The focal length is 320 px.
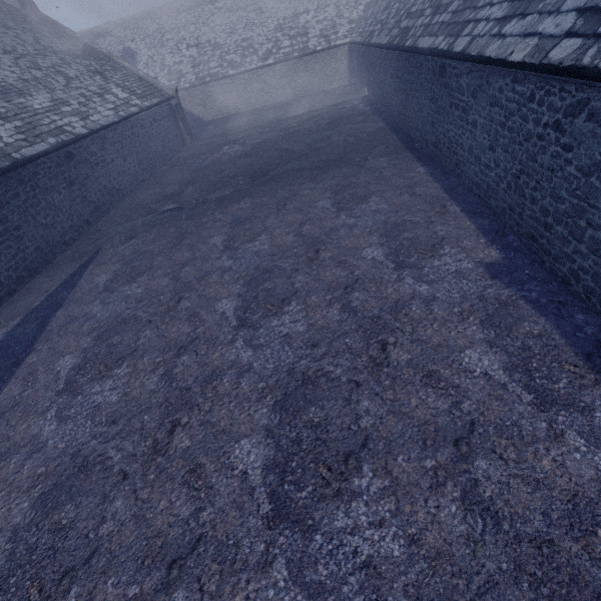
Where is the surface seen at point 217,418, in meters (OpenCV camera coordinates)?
(-1.19, 1.70, 4.61)

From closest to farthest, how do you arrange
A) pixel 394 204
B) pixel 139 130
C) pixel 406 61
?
pixel 394 204 → pixel 406 61 → pixel 139 130

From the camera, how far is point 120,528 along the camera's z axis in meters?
3.77

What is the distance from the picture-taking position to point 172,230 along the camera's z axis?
10687 mm

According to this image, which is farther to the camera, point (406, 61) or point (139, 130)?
point (139, 130)

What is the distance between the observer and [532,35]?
16.1 feet

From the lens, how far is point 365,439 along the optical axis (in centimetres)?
388

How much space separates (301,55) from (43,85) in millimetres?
20519

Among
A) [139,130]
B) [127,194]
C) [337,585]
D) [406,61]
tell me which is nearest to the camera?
[337,585]

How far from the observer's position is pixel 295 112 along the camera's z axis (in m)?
22.9

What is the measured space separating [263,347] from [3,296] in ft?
28.7

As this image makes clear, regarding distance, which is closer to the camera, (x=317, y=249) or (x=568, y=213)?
(x=568, y=213)

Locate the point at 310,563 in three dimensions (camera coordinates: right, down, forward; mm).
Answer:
(104, 2544, 3092)

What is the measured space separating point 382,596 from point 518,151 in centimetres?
680

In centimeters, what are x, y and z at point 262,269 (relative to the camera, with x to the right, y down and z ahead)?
(-89, -74, 748)

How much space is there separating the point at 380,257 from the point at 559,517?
488 cm

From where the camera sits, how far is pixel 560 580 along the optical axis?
261 centimetres

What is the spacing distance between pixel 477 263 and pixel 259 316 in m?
4.22

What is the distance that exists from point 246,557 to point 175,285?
6013 millimetres

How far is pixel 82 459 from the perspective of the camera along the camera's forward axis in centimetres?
461

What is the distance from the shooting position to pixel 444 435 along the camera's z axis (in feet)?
12.1

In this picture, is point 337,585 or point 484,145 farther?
point 484,145

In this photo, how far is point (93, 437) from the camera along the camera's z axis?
487 cm
